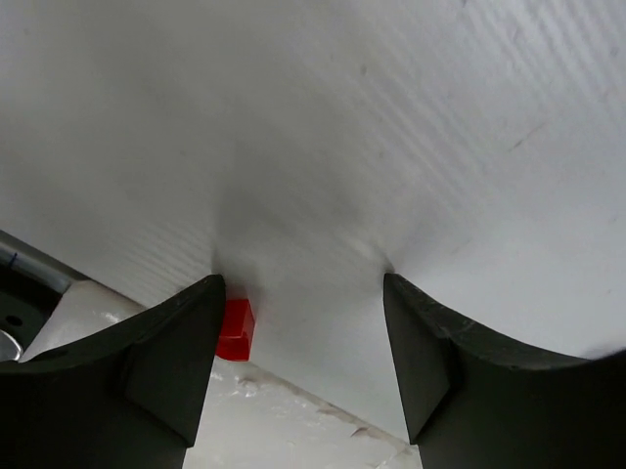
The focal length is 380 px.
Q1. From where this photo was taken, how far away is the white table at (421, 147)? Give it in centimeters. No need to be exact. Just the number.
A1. 12

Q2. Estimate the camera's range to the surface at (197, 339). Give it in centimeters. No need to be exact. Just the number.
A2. 12

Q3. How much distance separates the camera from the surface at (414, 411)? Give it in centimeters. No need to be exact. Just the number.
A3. 10

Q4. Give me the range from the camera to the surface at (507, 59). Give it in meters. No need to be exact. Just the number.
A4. 0.10

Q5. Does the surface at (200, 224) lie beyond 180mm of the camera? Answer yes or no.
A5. No.

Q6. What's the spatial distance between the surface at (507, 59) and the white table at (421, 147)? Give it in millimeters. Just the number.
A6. 31

